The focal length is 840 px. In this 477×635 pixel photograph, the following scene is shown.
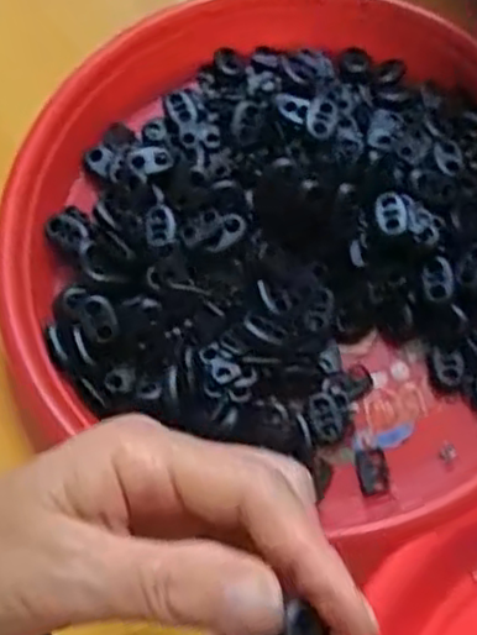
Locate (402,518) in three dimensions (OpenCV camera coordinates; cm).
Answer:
(6.0, 7.3, 30.4)

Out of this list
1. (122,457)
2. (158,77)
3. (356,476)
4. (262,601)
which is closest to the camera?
(262,601)

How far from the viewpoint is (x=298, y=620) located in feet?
0.70

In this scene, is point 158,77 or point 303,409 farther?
point 158,77

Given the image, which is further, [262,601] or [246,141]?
[246,141]

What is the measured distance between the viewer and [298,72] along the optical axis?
364 mm

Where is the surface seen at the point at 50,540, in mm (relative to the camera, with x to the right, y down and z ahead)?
(-49, 58, 220)

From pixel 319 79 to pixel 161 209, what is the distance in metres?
0.09

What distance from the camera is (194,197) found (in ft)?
1.12

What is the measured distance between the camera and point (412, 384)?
0.34 m

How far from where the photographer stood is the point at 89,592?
21.6 cm

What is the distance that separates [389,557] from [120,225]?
0.17 m

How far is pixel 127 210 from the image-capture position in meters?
0.35

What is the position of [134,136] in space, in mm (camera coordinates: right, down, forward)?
(-47, -81, 378)

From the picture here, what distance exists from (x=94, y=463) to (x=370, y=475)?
0.453ft

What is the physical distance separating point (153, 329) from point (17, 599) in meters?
0.14

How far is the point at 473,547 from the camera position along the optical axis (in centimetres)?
31.3

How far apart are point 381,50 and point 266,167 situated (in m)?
0.09

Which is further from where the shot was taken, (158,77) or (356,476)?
(158,77)

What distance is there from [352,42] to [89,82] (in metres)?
0.12

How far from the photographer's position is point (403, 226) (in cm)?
32.5

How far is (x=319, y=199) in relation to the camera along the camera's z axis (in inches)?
13.10

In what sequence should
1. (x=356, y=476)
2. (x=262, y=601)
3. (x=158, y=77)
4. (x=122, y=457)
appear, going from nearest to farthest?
1. (x=262, y=601)
2. (x=122, y=457)
3. (x=356, y=476)
4. (x=158, y=77)
